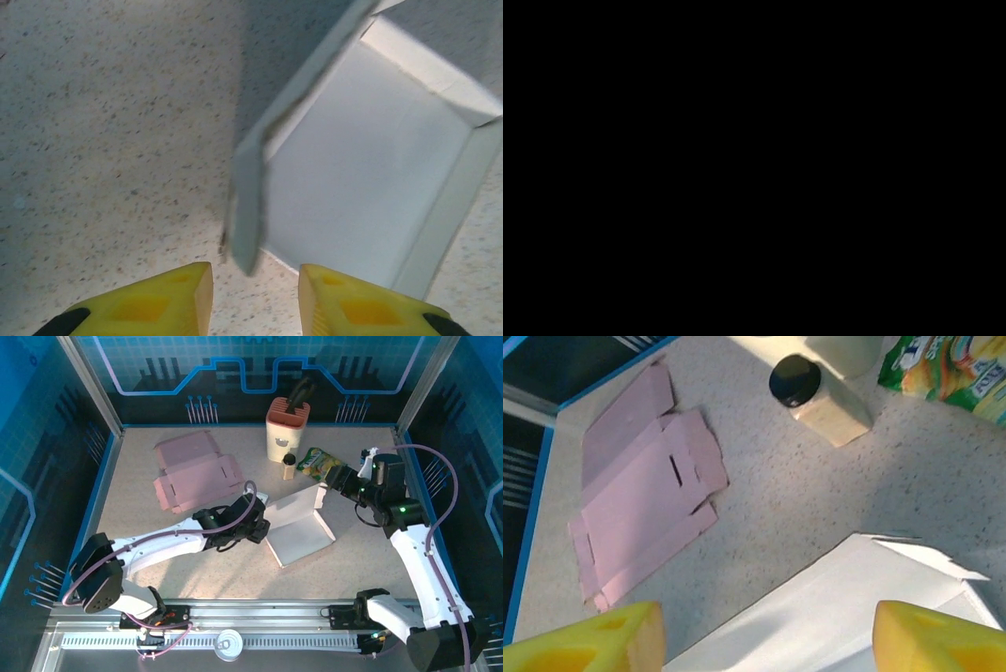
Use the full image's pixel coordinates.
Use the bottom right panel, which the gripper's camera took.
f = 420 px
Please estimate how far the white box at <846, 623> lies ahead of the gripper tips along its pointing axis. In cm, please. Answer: About 13.7 cm along the axis.
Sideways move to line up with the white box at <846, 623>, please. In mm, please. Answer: Approximately 55 mm to the right.
